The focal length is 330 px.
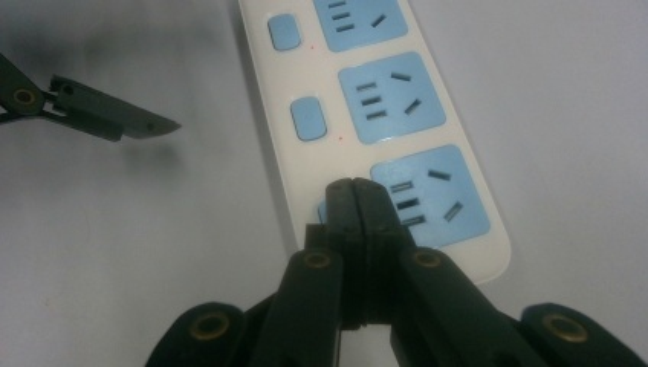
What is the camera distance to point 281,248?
14.5 cm

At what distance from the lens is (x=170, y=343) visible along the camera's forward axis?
53mm

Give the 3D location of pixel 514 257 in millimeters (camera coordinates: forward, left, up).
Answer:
(141, -81, -32)

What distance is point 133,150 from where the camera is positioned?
0.160 meters

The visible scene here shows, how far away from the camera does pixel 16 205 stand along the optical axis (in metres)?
0.154

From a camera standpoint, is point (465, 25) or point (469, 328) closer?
point (469, 328)

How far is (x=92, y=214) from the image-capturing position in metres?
0.152

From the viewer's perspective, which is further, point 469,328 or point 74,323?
point 74,323

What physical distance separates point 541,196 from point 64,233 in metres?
0.216

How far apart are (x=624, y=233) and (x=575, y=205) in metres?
0.022

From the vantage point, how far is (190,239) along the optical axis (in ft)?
0.484

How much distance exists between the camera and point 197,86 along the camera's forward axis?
16.9cm

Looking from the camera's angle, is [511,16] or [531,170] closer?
[531,170]

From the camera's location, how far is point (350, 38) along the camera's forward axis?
0.451 feet

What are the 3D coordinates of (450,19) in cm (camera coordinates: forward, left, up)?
(17.4, -6.7, 8.6)

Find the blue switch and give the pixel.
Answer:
[323, 211]

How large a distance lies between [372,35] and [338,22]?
16 millimetres

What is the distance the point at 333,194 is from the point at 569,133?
132 millimetres
